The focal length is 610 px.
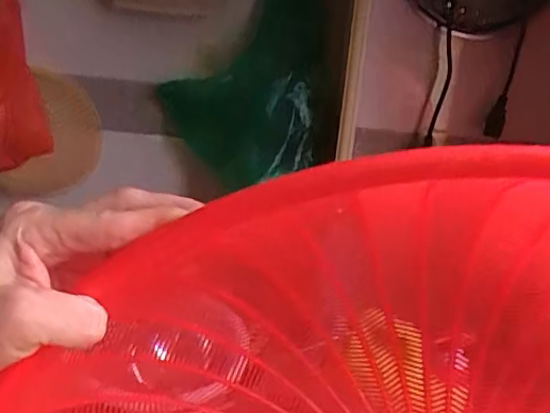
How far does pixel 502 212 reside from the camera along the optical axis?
0.322m

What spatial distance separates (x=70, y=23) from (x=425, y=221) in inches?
49.73

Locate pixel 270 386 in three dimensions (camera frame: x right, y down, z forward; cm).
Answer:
(-0.3, 13.5, 46.0)

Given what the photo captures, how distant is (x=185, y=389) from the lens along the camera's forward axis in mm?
427

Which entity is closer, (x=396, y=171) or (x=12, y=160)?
(x=396, y=171)

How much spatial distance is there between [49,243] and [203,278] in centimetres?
10.4

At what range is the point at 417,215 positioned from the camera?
0.340 meters

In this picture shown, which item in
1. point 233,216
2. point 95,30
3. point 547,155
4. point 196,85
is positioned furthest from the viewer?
point 95,30

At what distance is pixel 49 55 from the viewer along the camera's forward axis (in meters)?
1.511

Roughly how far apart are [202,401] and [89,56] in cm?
116.7

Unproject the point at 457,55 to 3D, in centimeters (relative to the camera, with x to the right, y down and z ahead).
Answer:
(26.7, -22.0, 89.6)

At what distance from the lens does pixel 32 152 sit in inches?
42.38

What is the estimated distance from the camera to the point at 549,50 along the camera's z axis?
0.782 meters

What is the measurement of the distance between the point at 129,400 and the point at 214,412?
3.12 inches

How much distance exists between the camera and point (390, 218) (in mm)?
345

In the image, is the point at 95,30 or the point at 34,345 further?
the point at 95,30

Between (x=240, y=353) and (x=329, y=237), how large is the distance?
12.4 centimetres

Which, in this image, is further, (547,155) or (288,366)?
(288,366)

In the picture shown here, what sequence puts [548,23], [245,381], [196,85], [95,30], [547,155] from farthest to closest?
[95,30] → [196,85] → [548,23] → [245,381] → [547,155]

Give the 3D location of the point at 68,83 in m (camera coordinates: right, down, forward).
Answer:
(-0.400, -0.238, 1.180)

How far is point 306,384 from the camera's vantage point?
46.3 cm

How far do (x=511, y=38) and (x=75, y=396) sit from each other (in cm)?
73.5

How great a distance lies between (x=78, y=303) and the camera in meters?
0.261
